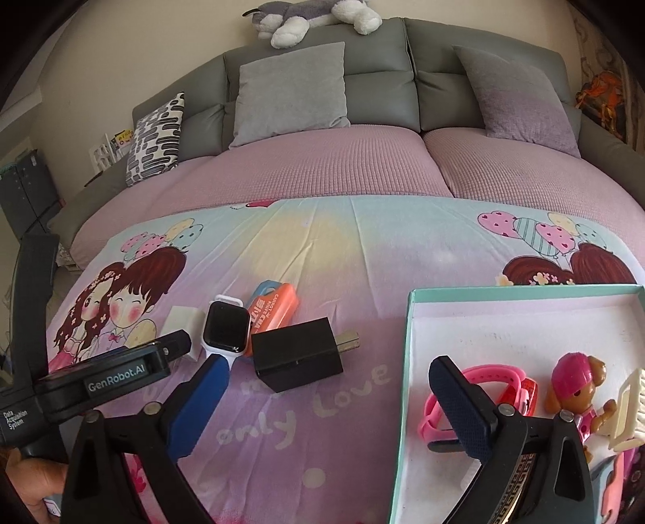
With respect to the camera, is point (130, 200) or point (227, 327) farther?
point (130, 200)

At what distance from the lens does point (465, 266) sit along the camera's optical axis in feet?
0.662

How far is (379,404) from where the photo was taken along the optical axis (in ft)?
0.468

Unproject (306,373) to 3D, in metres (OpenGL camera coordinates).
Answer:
(-0.013, -0.055, -0.146)

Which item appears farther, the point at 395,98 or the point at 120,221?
the point at 395,98

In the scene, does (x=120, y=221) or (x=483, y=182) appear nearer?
(x=483, y=182)

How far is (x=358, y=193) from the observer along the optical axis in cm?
35.9

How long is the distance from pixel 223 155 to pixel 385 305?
74.6cm

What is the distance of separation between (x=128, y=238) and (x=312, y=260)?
42.7cm

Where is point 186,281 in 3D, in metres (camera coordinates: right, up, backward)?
(-0.164, 0.004, -0.255)

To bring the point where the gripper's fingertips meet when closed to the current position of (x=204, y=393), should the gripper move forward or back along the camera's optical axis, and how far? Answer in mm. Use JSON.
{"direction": "back", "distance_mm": 45}

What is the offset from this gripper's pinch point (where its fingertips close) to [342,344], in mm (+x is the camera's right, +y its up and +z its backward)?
(10, -6, -43)

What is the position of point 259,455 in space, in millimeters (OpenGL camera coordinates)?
(-45, -112, -130)

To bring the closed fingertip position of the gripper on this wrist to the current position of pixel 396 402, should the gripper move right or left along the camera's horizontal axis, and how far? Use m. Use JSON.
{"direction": "right", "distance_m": 0.043}

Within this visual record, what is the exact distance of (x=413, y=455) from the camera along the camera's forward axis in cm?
11.4

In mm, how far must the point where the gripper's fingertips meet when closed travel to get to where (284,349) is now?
29

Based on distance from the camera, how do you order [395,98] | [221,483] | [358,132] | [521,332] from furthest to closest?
1. [395,98]
2. [358,132]
3. [521,332]
4. [221,483]

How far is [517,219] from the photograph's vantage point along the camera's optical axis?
0.235 m

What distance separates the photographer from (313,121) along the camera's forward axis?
63.1cm

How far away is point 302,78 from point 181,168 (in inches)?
23.06

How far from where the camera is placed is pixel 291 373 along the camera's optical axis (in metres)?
0.141

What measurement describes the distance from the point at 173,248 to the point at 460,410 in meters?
0.378

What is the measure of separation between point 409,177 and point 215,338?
1.256 feet

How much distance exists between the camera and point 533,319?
0.479ft

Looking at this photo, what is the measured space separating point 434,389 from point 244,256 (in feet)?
0.764

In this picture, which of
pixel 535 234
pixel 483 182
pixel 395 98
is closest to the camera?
pixel 535 234

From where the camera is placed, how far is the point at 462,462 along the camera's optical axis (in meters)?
0.102
